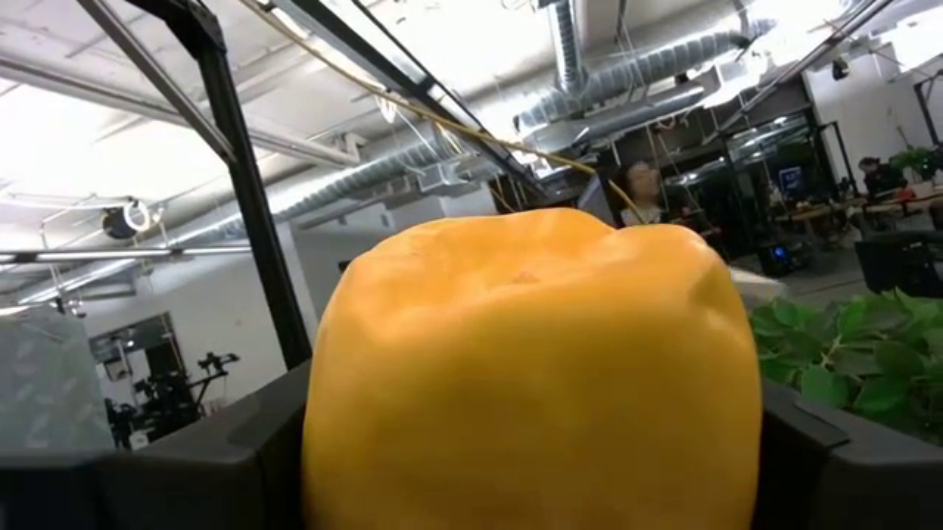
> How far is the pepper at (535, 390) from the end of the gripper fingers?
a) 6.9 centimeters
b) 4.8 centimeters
b) 4.8 centimeters
